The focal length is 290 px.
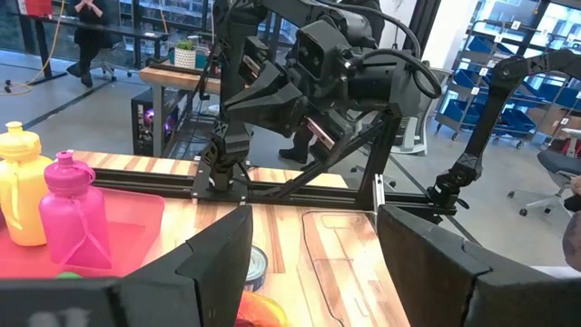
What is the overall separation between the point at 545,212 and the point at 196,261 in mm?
3884

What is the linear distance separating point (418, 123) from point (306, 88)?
7.655ft

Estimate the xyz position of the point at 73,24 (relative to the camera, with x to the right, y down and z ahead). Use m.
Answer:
(-2.432, -1.577, 3.222)

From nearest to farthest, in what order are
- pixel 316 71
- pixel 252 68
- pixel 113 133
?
1. pixel 316 71
2. pixel 252 68
3. pixel 113 133

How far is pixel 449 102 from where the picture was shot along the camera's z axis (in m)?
4.57

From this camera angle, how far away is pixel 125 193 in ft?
1.77

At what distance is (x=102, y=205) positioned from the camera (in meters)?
0.41

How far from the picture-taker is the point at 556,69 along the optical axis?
0.58 m

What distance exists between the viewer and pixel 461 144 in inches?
168.59

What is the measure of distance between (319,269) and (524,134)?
5.54 metres

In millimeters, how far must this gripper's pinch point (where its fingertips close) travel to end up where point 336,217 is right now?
617

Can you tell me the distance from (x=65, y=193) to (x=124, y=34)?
146.32 inches

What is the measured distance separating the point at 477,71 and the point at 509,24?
76.2 cm

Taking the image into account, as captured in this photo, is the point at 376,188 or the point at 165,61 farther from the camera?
the point at 165,61

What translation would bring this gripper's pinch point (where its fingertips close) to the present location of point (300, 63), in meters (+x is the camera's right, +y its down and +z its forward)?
(-0.001, -0.135, 0.219)

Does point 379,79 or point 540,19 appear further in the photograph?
point 540,19

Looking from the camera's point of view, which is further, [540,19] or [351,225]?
[540,19]

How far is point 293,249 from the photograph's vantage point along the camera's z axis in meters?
0.58

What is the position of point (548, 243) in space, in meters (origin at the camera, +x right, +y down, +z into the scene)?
(2.125, 0.643, 2.407)

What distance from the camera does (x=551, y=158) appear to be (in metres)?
2.80

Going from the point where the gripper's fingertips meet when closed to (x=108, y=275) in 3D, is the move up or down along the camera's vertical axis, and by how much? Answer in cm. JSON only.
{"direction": "down", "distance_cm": 12.6}

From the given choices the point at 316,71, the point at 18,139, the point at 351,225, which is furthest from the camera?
the point at 351,225

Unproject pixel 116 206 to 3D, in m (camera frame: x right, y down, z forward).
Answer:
(-0.331, 0.076, 0.549)

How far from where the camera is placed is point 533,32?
4.23 m

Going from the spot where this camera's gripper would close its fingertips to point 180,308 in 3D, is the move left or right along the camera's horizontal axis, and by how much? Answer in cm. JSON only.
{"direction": "left", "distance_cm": 2.9}

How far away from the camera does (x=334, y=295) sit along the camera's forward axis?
19.57 inches

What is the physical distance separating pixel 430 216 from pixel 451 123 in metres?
4.38
